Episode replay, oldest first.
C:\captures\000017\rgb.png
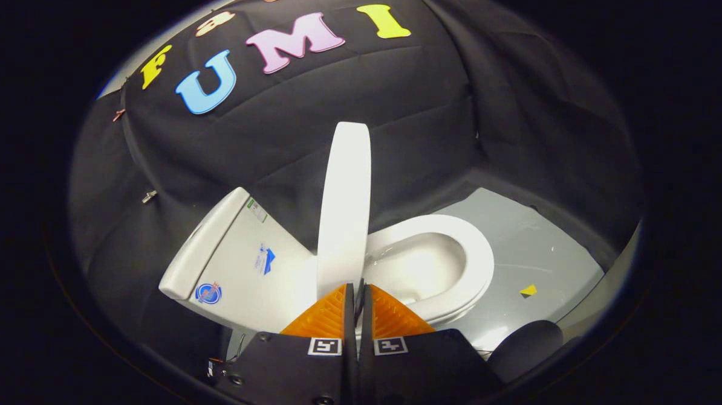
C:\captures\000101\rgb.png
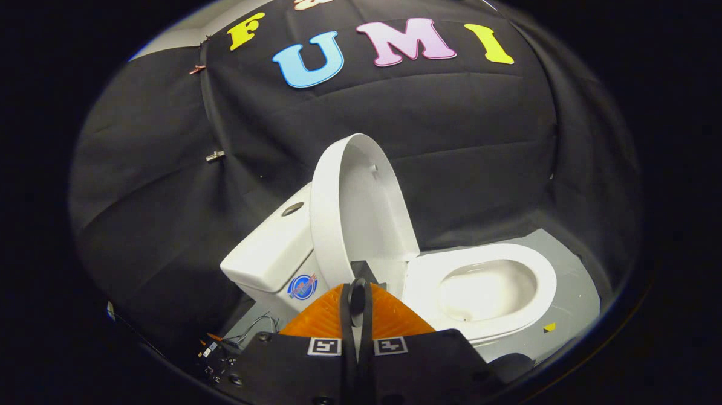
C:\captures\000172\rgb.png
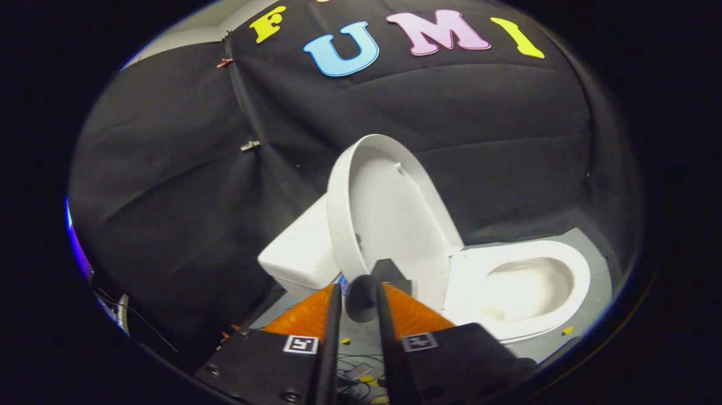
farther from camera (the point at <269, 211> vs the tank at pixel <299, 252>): the point at <269, 211>
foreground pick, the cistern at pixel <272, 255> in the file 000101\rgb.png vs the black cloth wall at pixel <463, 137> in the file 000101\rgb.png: the cistern
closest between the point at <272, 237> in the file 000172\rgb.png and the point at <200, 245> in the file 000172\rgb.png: the point at <200, 245> in the file 000172\rgb.png
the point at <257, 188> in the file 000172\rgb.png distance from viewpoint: 0.996 meters
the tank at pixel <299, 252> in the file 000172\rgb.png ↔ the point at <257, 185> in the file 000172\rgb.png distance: 0.929 meters
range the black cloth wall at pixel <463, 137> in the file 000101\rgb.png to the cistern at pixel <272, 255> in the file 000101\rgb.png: 0.819 meters
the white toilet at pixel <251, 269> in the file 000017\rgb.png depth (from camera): 0.372 meters
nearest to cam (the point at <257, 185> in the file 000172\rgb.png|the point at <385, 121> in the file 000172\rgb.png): the point at <385, 121> in the file 000172\rgb.png
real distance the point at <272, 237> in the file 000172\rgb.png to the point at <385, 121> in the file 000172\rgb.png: 0.964 meters
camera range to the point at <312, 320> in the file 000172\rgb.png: 0.087 meters
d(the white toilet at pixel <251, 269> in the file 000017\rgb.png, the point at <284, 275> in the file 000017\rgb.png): 0.110 meters
